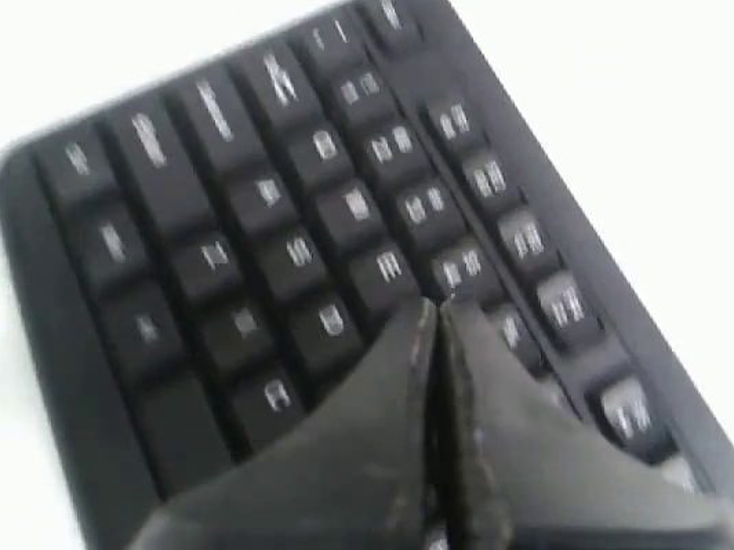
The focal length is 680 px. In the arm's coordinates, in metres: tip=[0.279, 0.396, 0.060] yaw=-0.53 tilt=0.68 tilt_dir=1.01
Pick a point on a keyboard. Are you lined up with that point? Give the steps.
Keyboard: at (218, 233)
Spot straight below the gripper: (420, 396)
Offset right in the image ≈ -0.053 m
Offset up in the image ≈ 0.039 m
Image right, in the arm's axes = (cos(yaw), sin(yaw)) = (cos(-0.53), sin(-0.53)) = (0.863, -0.506)
Image up, in the arm's axes = (-sin(yaw), cos(yaw)) = (0.506, 0.863)
Move = offset right × image right + offset up × image up = -0.053 × (0.863, -0.506) + 0.039 × (0.506, 0.863) = (-0.026, 0.060) m
Goal = tip + move = (0.279, 0.396) + (-0.026, 0.060) = (0.253, 0.456) m
Distance to move = √((-0.026)² + 0.060²) = 0.065 m
Lined up (within 0.02 m)? 0.065 ≥ 0.02, so no
